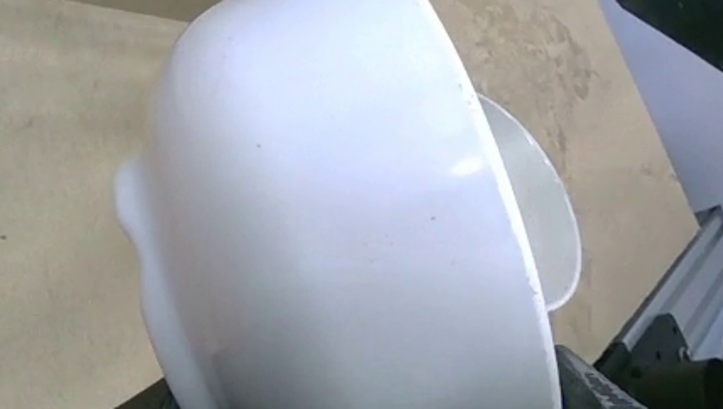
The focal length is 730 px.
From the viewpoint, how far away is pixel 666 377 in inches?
17.91

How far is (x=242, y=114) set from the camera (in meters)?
0.099

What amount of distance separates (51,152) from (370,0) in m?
0.220

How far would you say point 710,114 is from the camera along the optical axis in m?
0.664

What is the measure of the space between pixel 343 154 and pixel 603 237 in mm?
485

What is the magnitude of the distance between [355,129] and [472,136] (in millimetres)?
15

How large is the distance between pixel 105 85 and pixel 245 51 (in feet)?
0.751

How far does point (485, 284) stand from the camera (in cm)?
9.3

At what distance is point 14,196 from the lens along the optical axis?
27.4 centimetres

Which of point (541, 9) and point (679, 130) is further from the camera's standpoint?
point (679, 130)

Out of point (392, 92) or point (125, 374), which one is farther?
point (125, 374)

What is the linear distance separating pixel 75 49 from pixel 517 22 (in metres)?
0.349

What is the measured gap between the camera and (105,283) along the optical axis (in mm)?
285

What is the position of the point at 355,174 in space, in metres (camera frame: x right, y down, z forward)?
(-0.001, -0.004, 0.094)

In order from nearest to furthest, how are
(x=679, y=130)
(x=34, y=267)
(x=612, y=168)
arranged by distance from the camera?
1. (x=34, y=267)
2. (x=612, y=168)
3. (x=679, y=130)

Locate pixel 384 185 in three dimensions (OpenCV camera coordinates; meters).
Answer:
(0.003, -0.002, 0.094)

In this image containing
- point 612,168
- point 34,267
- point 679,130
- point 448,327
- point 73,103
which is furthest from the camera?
point 679,130

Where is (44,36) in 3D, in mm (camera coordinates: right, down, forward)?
(-124, -66, 302)

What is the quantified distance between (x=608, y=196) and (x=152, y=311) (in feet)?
1.670

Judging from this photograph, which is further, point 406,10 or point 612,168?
point 612,168

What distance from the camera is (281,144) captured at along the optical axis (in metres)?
0.097

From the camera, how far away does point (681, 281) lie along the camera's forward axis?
0.595 m

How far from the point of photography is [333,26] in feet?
0.337
